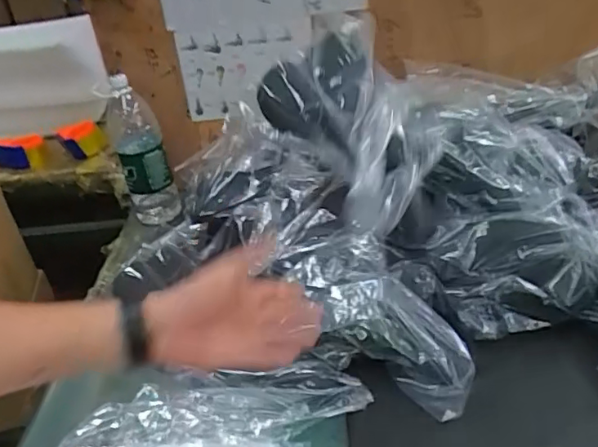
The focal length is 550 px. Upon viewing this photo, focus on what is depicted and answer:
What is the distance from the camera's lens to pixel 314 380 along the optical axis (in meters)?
0.73

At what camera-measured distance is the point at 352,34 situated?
0.71 m

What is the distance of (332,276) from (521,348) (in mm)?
286

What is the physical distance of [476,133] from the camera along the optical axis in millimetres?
853

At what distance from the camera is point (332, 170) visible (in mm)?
850

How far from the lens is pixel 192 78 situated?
1181 millimetres

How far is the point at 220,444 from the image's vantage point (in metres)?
0.70

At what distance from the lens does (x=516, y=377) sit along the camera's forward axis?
721 millimetres

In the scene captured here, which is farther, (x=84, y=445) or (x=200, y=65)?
(x=200, y=65)

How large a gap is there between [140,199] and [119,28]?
35.6 centimetres

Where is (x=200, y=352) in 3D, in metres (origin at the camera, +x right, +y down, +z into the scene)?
(-0.084, 0.111, 0.471)

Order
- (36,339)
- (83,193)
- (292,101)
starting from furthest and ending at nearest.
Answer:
1. (83,193)
2. (292,101)
3. (36,339)

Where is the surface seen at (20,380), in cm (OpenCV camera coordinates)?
(-21.7, 12.2, 42.9)

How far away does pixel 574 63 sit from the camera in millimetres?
1161

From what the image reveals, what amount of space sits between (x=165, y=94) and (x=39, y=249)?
53.2 cm

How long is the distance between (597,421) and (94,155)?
3.741 feet

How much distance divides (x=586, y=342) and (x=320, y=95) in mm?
499

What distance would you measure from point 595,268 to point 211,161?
65.8 centimetres

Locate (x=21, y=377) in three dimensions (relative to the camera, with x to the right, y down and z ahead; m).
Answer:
(-0.216, 0.120, 0.429)

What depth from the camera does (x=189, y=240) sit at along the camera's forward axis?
949mm

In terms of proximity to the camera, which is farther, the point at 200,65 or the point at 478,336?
the point at 200,65

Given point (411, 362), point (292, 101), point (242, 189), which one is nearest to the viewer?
point (292, 101)

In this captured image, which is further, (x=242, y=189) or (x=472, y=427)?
(x=242, y=189)
